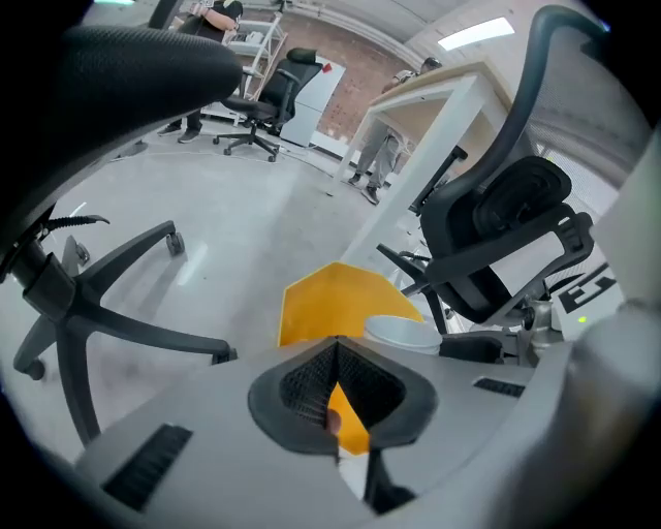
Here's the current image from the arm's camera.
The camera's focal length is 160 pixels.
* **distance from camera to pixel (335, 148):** 285 cm
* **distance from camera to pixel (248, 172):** 91 cm
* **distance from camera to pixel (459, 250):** 31 cm
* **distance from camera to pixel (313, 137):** 267 cm
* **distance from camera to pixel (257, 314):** 39 cm
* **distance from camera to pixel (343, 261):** 50 cm
